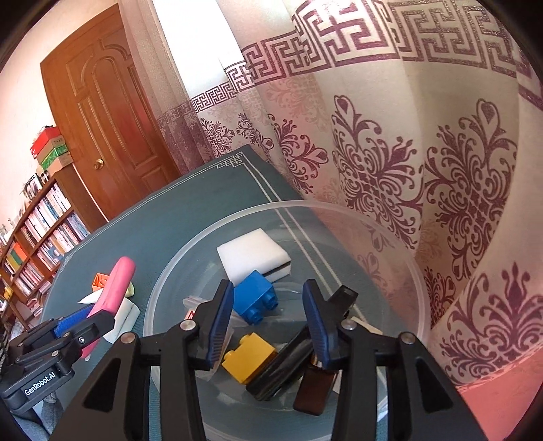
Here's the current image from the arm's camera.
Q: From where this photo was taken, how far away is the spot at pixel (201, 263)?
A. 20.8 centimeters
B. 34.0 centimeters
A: A
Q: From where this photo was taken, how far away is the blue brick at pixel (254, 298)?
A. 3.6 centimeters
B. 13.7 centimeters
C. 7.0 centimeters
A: B
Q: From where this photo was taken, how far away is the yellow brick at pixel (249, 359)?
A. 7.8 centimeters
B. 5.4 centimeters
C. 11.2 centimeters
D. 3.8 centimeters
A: C
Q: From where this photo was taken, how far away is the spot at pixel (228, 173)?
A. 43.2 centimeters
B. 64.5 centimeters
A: A
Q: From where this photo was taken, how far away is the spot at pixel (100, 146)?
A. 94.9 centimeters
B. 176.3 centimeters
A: A
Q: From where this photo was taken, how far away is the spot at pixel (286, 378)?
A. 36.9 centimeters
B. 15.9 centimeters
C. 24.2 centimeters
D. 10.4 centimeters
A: D
